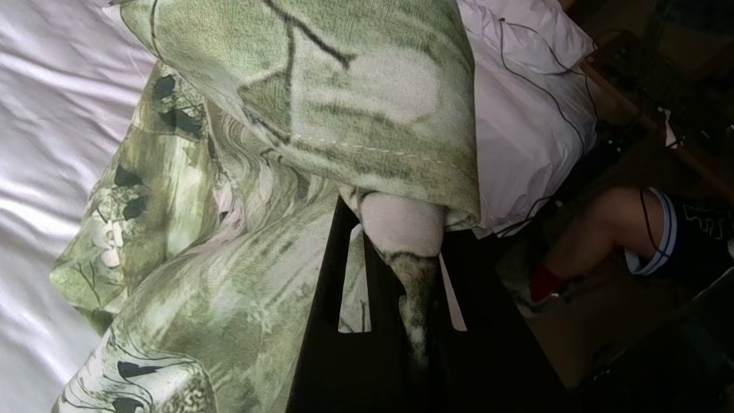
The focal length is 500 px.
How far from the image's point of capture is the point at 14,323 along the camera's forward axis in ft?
1.195

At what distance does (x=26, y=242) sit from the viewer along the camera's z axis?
0.407 meters

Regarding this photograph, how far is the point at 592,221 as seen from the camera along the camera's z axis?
1.331 meters

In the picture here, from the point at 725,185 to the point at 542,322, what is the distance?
84.3cm

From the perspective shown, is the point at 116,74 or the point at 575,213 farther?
the point at 575,213

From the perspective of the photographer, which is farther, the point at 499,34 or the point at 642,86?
the point at 499,34

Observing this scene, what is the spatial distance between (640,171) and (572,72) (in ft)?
1.062

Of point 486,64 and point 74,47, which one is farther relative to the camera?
point 486,64

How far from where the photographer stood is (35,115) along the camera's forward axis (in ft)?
1.607

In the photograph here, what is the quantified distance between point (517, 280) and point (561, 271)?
6.55 inches

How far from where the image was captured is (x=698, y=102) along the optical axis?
114.2 cm

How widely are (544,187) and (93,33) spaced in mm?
979

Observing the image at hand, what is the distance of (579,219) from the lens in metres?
1.375

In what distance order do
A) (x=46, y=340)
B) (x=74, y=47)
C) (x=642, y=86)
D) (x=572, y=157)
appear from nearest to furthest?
(x=46, y=340)
(x=74, y=47)
(x=642, y=86)
(x=572, y=157)

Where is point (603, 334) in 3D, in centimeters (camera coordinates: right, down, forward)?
(81.7, 44.3, 173.5)

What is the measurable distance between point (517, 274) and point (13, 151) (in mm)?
1458

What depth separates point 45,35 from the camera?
558 mm

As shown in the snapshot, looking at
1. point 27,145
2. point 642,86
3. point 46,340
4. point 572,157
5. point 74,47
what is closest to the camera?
point 46,340

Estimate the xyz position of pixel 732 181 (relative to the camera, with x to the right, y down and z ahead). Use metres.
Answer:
(0.706, -0.047, 0.972)

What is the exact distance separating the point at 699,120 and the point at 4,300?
124.8 cm

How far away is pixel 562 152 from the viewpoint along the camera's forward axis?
120.2 centimetres

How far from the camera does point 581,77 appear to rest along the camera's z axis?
140.2 cm

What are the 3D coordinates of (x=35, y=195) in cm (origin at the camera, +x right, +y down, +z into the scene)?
(-30.7, -1.1, 43.8)
